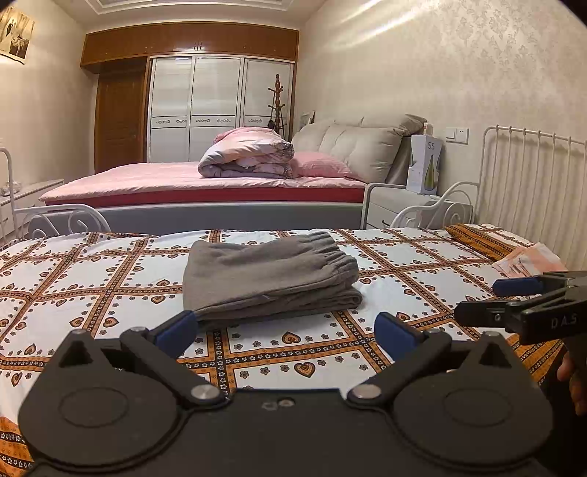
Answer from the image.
Q: Distance from camera to point (x=298, y=193): does it exceed 70cm?
A: yes
Q: Give the pixel coordinates of the grey pants.
A: (x=270, y=273)
Q: What depth does the camera see the white wardrobe at?
A: around 355.3cm
Q: Relative to the camera, is point (x=476, y=239) farther off than point (x=441, y=316)?
A: yes
